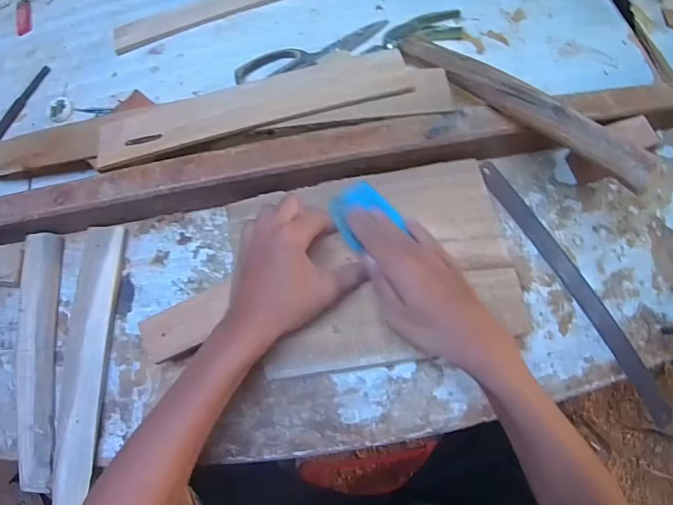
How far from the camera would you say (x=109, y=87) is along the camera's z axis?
0.522m

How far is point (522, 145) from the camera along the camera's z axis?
0.482m

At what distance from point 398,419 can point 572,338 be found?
16.9 cm

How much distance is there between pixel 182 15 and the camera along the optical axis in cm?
55.0

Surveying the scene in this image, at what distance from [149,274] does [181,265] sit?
3.3 centimetres

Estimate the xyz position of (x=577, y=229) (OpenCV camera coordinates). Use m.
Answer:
(0.232, -0.017, 0.436)

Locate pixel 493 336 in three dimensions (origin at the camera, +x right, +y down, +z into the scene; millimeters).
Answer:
(114, 62, 343)

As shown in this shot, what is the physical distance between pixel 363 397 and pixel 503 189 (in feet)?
0.757

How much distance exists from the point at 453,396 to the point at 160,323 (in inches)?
9.82

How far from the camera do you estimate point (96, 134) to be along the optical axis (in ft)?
1.456

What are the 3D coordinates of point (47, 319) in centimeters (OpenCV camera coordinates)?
(-27.6, 7.1, 41.6)

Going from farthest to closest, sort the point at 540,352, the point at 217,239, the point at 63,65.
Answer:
the point at 63,65 → the point at 217,239 → the point at 540,352

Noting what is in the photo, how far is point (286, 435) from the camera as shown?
38.6 cm

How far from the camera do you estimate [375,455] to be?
3.692ft

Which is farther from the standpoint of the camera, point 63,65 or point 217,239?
point 63,65

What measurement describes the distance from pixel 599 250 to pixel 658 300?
8.3 centimetres

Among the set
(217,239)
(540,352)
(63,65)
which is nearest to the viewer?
(540,352)

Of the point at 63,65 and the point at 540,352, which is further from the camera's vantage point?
the point at 63,65

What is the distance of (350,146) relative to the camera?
0.419m

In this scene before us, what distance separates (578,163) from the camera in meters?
0.455

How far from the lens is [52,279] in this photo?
0.431 m

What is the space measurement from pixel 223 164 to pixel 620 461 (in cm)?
126.9

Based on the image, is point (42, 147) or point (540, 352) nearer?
point (540, 352)
